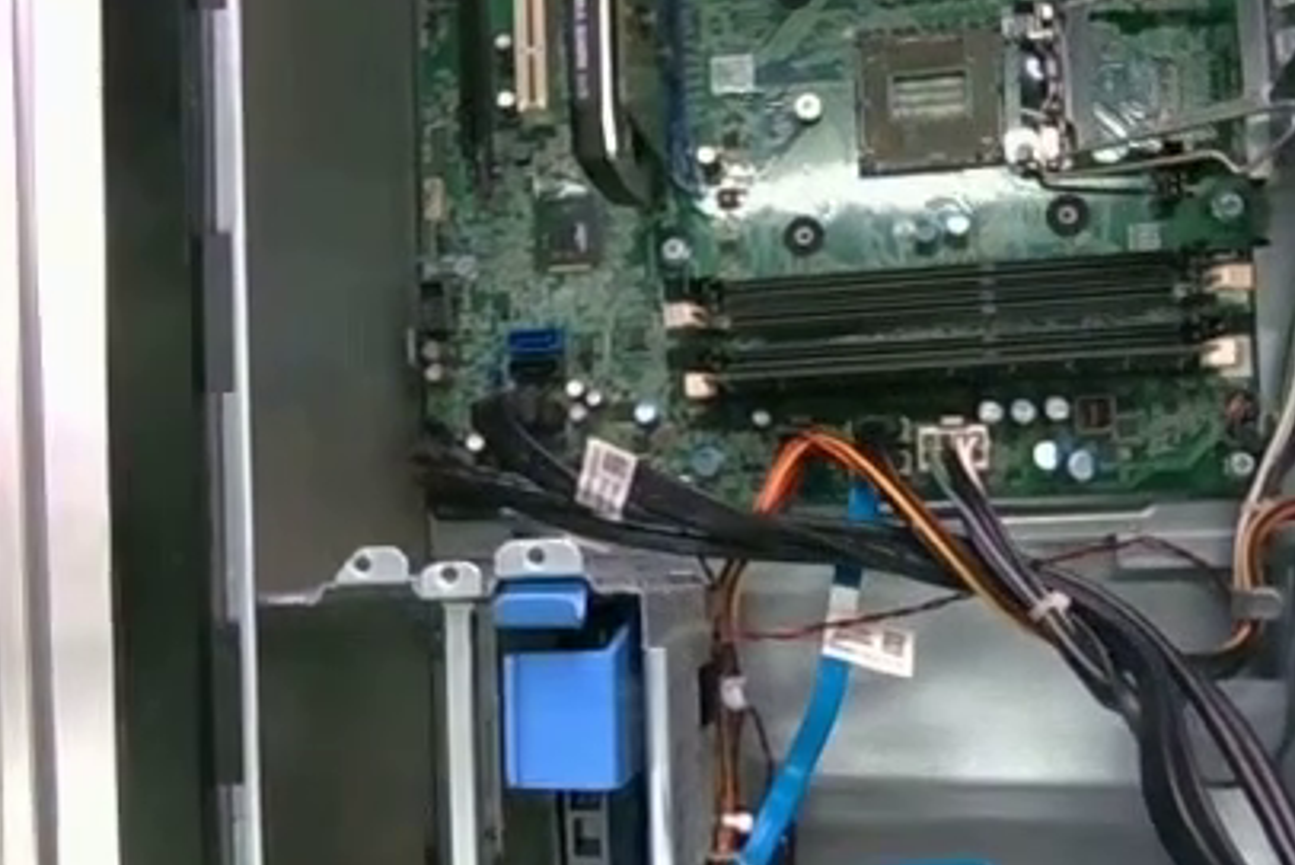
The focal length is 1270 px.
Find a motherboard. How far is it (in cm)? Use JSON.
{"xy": [846, 81], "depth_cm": 37.6}
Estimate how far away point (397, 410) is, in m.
0.372
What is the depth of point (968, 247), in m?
0.368
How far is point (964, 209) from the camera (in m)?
0.368
